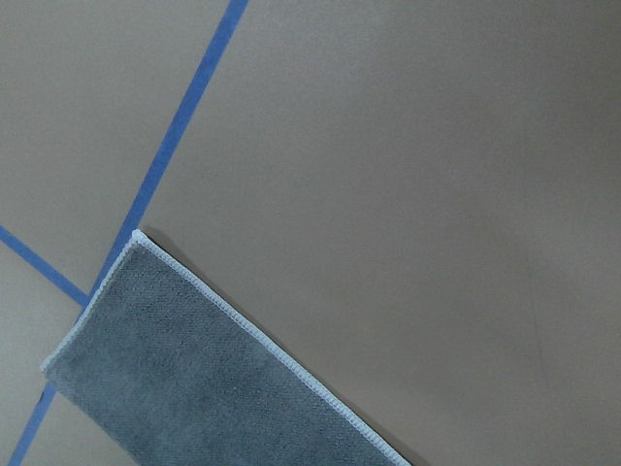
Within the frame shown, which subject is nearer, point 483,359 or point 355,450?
point 483,359

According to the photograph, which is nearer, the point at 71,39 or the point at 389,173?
the point at 389,173

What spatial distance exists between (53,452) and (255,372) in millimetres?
196

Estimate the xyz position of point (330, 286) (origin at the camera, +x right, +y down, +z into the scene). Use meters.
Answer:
(0.011, 0.032, 0.258)

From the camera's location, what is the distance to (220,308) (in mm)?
279

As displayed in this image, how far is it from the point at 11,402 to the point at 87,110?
0.240 metres

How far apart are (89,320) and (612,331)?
315mm

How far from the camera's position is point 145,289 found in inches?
11.49

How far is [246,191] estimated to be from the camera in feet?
0.870

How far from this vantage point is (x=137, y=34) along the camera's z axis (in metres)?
0.272

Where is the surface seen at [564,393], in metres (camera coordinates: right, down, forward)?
(0.130, 0.083, 0.229)

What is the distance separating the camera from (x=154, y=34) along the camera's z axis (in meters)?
0.269

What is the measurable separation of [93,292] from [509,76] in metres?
0.290

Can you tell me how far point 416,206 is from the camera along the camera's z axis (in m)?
0.237

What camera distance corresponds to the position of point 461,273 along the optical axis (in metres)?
0.235

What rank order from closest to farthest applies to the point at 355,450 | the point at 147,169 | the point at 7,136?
1. the point at 355,450
2. the point at 147,169
3. the point at 7,136

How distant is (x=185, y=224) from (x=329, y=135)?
10.7 centimetres

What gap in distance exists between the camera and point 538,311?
0.227 m

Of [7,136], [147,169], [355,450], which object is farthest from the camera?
[7,136]

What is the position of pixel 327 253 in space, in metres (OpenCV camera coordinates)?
(0.010, 0.013, 0.256)

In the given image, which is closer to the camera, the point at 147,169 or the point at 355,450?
the point at 355,450

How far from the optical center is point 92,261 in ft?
1.008

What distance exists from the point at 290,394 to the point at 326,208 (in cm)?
11.6
